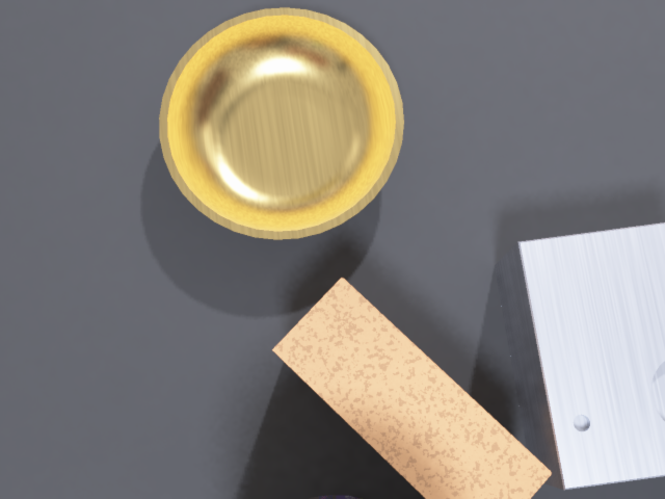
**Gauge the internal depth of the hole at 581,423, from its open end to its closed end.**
0.3 centimetres

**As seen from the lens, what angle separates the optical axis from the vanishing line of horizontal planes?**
78 deg

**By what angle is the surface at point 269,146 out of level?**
0 deg

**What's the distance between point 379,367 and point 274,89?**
12.5 centimetres

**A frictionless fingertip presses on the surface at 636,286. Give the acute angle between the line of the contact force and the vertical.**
0 deg

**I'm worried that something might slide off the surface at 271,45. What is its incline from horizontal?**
47 deg

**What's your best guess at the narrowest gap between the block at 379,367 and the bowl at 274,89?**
2.2 centimetres

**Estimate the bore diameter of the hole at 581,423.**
0.5 centimetres

